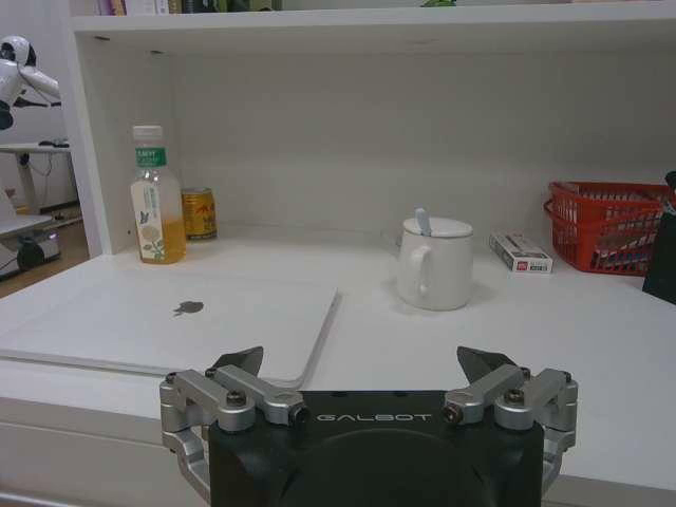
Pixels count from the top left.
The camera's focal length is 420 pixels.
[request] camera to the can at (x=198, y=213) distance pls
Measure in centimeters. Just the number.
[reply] 71.8
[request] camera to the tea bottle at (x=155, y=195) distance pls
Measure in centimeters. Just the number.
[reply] 59.5
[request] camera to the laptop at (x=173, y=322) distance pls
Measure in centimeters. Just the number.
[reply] 43.4
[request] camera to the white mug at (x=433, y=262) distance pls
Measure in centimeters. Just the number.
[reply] 47.7
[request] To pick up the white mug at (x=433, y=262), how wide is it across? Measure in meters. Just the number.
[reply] 0.089
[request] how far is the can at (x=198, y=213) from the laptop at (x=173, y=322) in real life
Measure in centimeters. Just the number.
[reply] 32.8
